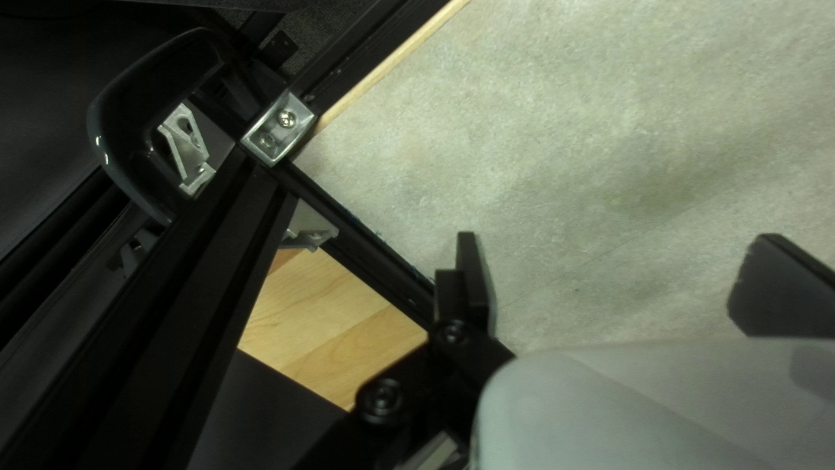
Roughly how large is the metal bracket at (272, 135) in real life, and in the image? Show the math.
Physical span ~ 3.4 cm
Opposite edges: (255, 154), (303, 102)
Apparent span = sqrt((303 - 255)**2 + (154 - 102)**2) = 71 px
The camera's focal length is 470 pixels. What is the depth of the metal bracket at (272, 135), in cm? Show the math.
Distance from the camera = focal length * physical span / apparent span = 470 * 3.4 / 71 = 22.5 cm
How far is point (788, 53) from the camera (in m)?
0.212
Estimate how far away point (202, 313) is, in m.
0.161
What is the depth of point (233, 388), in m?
0.555
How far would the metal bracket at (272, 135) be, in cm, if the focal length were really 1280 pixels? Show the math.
Distance from the camera = focal length * physical span / apparent span = 1280 * 3.4 / 71 = 61.3 cm
